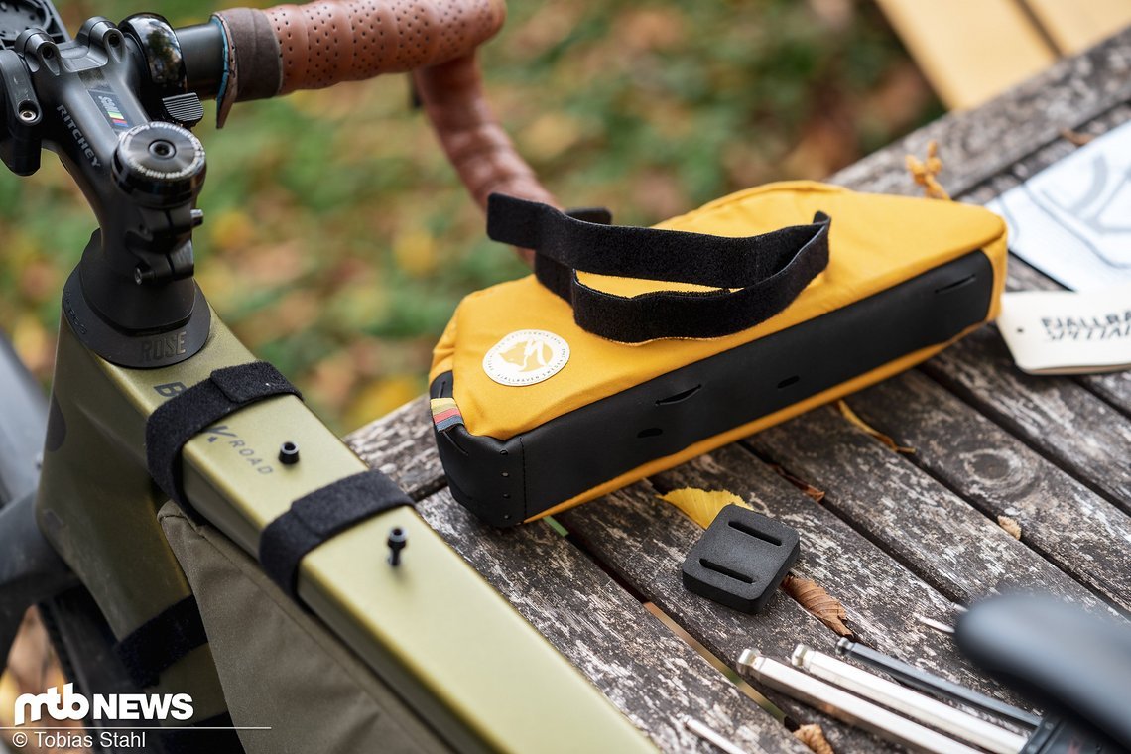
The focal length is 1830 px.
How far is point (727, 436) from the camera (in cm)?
66.7
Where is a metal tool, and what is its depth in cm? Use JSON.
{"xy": [935, 684], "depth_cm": 58.7}
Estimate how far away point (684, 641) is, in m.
0.61
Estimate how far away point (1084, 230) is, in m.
0.76
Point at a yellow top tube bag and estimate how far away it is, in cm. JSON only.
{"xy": [692, 330], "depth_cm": 63.7}
